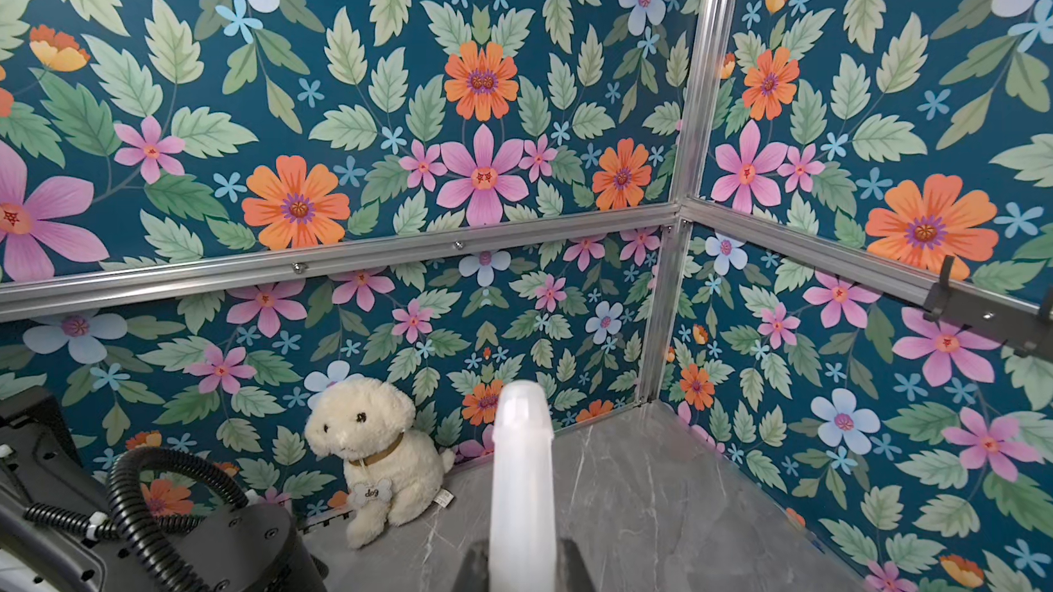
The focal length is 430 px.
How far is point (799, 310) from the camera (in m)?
0.644
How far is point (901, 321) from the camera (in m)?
0.532
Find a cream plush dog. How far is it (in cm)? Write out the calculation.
Position in the image: (358, 426)
Endpoints: (353, 379), (409, 520)
Span in pixels = sqrt((409 - 353)^2 + (520 - 379)^2) = 152 px
Actual span ≈ 21.7 cm
Distance = focal length * actual span / span in pixels = 430 * 21.7 / 152 = 61.4 cm
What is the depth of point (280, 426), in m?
0.648
